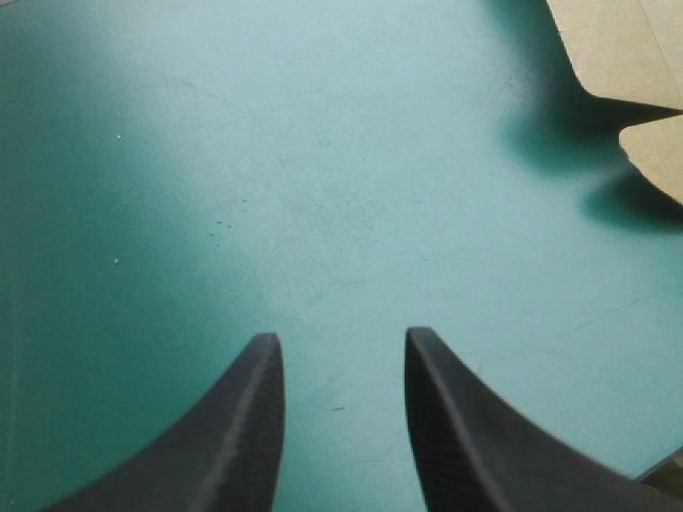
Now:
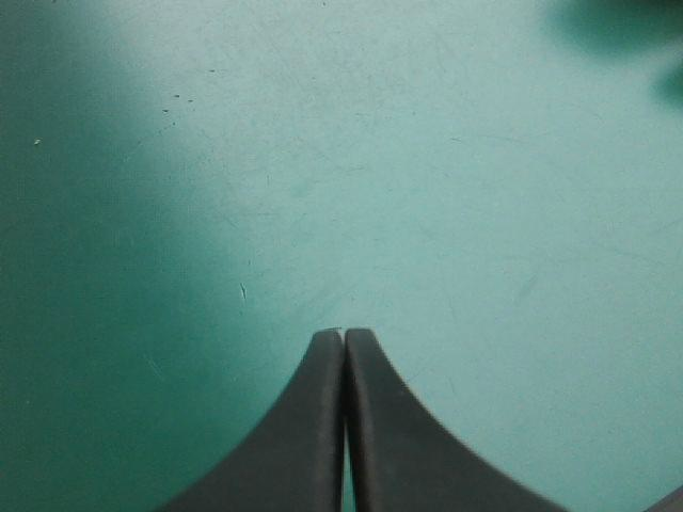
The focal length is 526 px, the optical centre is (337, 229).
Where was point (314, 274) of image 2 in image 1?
[323, 367]
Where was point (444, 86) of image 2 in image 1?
[418, 215]
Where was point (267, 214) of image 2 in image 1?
[288, 319]
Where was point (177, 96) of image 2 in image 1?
[219, 222]
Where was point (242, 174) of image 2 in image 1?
[270, 287]
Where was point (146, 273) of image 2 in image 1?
[203, 366]
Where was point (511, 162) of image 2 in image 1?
[466, 278]
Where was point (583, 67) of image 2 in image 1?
[520, 200]
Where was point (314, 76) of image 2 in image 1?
[321, 206]
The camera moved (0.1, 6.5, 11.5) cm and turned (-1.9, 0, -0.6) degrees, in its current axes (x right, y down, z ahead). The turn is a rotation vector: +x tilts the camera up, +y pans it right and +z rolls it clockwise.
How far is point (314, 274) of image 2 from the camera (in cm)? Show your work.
In image 1: (323, 367)
Lens distortion: small
Corrected for the turn = (323, 367) rotated by (1.9, 0, 0.6) degrees = (322, 348)
Shift in y = 348 - 274 = 74 px
Pixels from centre = 348 - 229 = 119 px
Depth = (focal length · move down - pixels from centre · move ahead) / shift = (526 · 6.5 - 119 · 11.5) / 74 = (3419 - 1368.5) / 74 = 2050.5 / 74 = 27.7 cm
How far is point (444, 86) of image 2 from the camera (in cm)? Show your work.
In image 1: (418, 215)
Lens distortion: small
Corrected for the turn = (418, 215) rotated by (1.9, 0, 0.6) degrees = (418, 198)
Shift in y = 198 - 86 = 112 px
Pixels from centre = 198 - 229 = -31 px
Depth = (focal length · move down - pixels from centre · move ahead) / shift = (526 · 6.5 - (-31) · 11.5) / 112 = (3419 - (-356.5)) / 112 = 3775.5 / 112 = 33.7 cm
